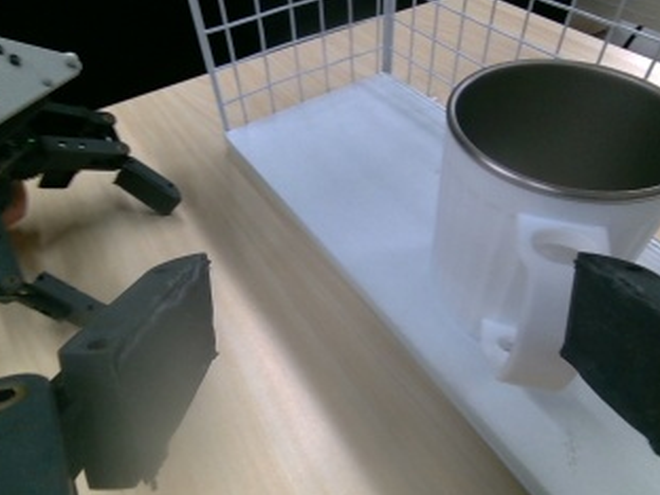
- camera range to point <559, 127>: 202 millimeters
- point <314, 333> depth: 243 millimeters
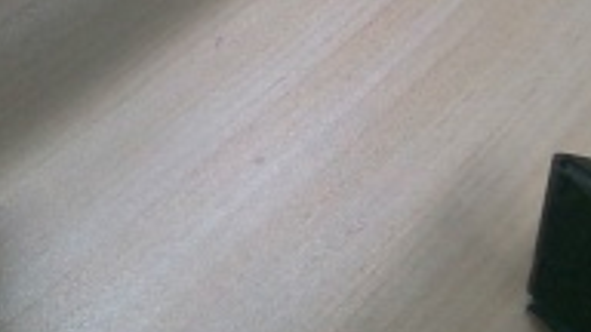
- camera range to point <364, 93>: 121 millimeters
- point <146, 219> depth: 105 millimeters
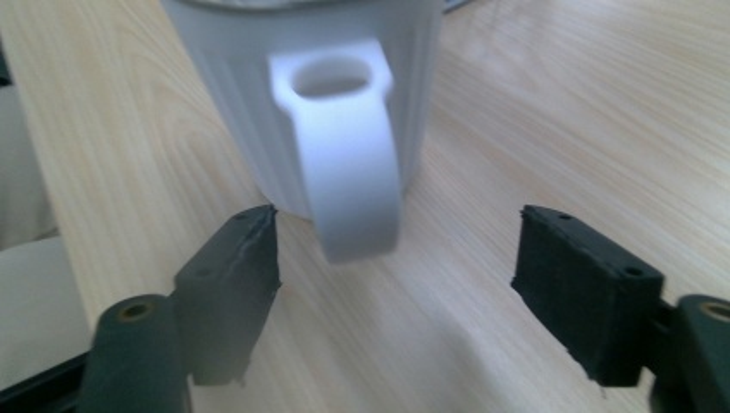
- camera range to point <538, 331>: 138 millimeters
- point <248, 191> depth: 179 millimeters
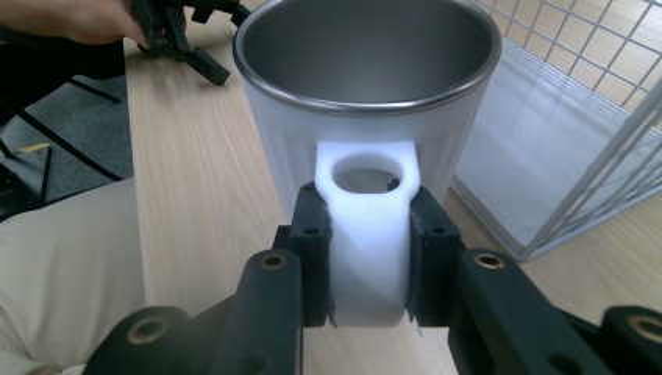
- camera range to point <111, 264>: 341 millimeters
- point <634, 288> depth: 195 millimeters
